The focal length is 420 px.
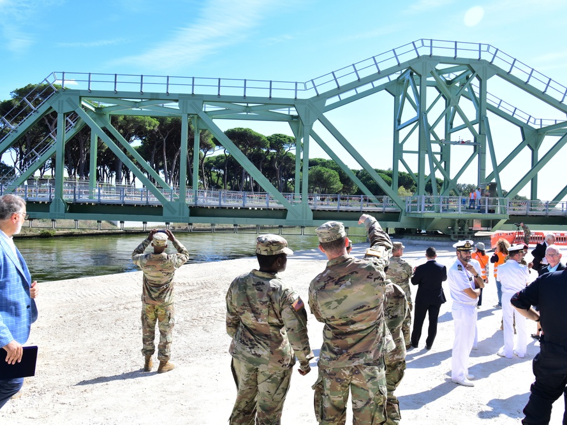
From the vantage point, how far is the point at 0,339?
2871 mm

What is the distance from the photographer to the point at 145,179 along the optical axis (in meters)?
20.9

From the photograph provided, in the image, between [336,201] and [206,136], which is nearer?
[336,201]

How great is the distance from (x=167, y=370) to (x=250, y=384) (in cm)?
242

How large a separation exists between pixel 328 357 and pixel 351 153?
18930mm

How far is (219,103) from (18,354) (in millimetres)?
20406

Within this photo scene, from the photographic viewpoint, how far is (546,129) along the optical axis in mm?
26287

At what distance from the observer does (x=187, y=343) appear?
6.74 m

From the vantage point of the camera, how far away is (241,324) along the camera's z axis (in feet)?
11.8

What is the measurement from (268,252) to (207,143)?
51666 millimetres

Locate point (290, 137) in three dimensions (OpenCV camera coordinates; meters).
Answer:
(1.09, -11.51, 64.63)

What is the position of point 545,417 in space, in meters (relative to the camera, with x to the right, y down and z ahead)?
(2.15, 1.68, 3.39)

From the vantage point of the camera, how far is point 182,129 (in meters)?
21.2

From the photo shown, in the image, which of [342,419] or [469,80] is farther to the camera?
[469,80]

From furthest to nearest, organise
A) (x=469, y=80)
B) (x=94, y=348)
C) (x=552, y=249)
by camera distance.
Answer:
(x=469, y=80)
(x=94, y=348)
(x=552, y=249)

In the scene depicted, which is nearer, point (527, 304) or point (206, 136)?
point (527, 304)

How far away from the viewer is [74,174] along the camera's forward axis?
4474 cm

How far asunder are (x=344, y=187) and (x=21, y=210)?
6885 cm

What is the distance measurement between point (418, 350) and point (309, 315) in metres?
2.51

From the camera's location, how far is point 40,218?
2045 centimetres

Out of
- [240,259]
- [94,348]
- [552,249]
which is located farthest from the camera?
[240,259]

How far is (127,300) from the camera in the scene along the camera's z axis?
32.6 feet

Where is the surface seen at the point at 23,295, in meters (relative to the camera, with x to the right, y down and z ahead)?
(-1.93, 0.62, 3.21)
